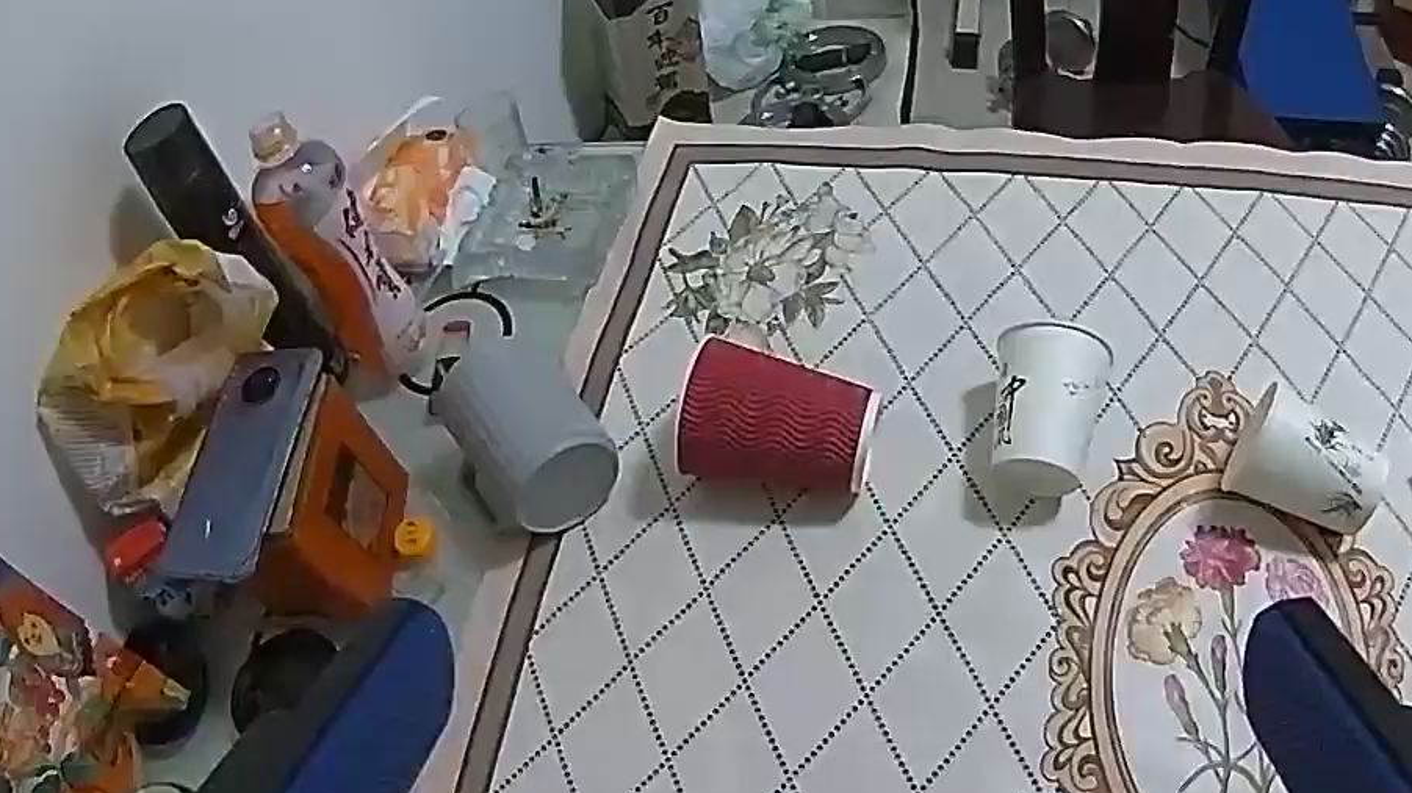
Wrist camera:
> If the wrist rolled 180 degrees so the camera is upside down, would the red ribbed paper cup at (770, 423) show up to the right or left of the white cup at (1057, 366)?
Right.
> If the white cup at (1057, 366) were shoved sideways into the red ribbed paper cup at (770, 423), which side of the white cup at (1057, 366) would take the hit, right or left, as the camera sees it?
Left.
